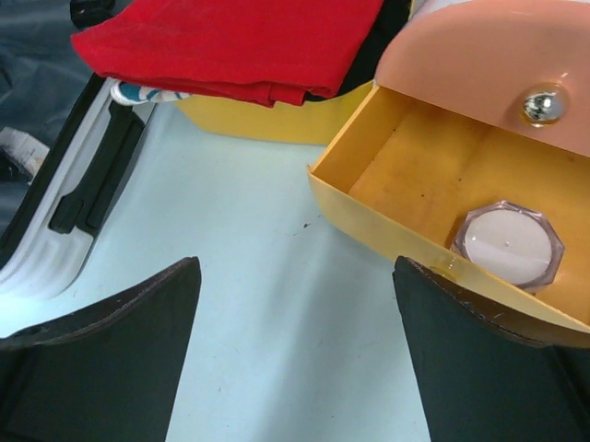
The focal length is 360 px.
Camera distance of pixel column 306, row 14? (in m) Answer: 0.327 m
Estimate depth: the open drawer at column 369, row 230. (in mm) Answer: 259 mm
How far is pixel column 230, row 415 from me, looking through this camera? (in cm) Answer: 36.1 cm
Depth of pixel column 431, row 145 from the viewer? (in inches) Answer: 12.4 in
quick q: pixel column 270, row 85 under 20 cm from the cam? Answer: nope
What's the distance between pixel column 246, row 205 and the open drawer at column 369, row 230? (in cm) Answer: 23.1 cm
